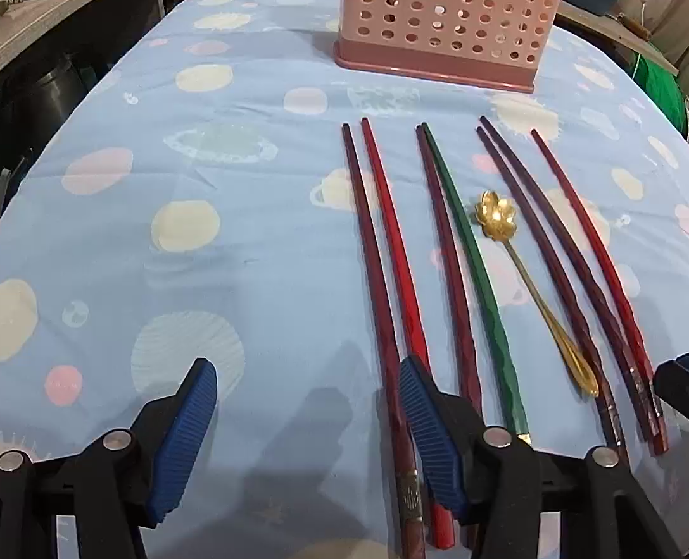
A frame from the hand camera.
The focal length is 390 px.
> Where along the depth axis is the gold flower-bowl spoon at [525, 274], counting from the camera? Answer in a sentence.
The image puts the gold flower-bowl spoon at [525, 274] at a depth of 18.5 cm.
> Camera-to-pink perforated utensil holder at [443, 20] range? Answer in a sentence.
The camera sees the pink perforated utensil holder at [443, 20] at a depth of 24.1 cm.
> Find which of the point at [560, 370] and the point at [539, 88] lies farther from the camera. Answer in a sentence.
Checking the point at [560, 370] against the point at [539, 88], the farther from the camera turns out to be the point at [539, 88].
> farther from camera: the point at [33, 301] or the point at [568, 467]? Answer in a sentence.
Given the point at [33, 301] and the point at [568, 467], the farther one from the lens is the point at [33, 301].
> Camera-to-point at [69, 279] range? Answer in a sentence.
From where the picture was taken, the point at [69, 279] is about 15.3 cm away.
